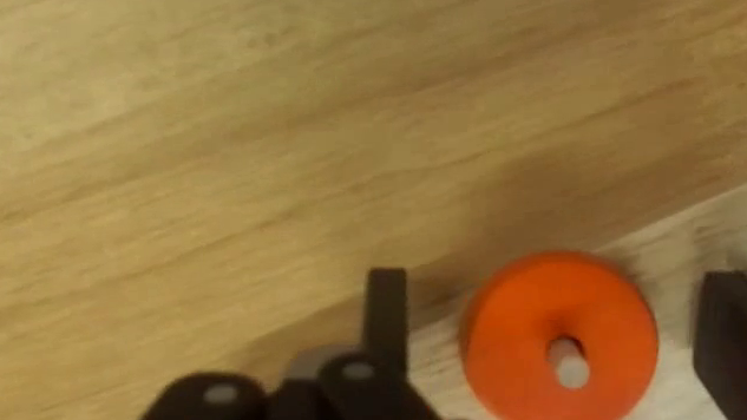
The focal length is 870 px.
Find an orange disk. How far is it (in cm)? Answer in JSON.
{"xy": [510, 353], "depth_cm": 16.2}
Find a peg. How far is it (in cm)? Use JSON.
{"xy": [568, 368], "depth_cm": 15.4}
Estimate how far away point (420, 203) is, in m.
0.181
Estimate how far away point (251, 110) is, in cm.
17.7
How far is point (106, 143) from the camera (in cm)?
17.9
